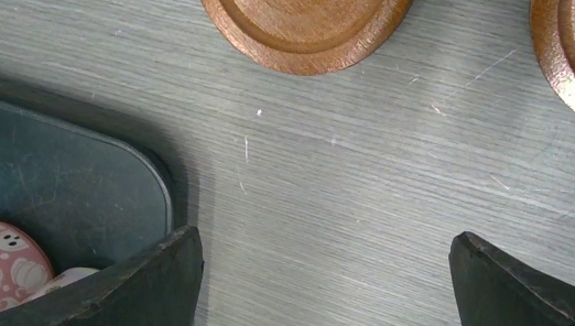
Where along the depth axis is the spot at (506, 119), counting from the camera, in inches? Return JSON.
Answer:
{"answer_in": 8.4}
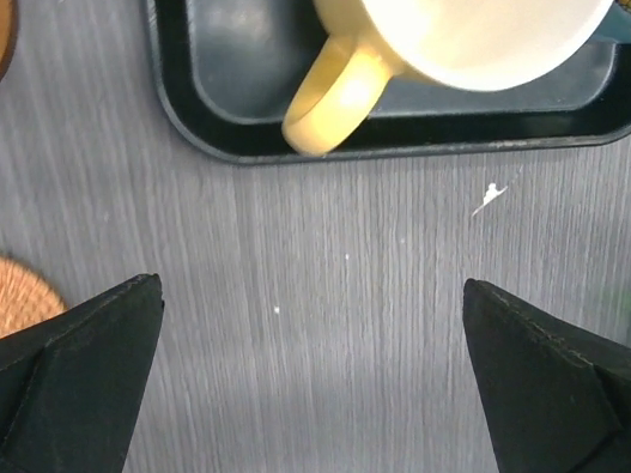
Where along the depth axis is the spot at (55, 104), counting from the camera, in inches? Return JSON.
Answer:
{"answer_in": 8.6}
